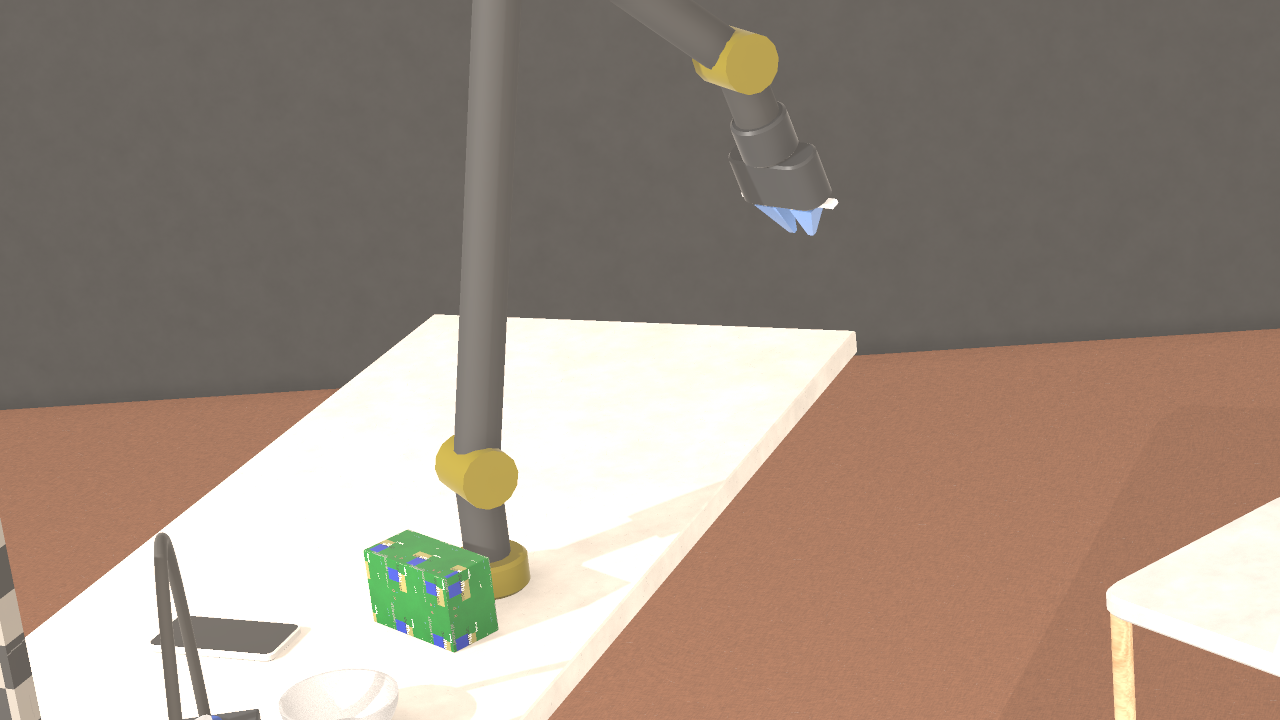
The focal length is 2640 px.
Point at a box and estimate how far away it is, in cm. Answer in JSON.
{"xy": [431, 590], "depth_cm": 252.9}
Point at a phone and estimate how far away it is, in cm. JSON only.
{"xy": [234, 638], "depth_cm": 259.7}
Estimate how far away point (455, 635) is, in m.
2.532
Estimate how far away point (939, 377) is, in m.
5.501
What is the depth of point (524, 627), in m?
2.572
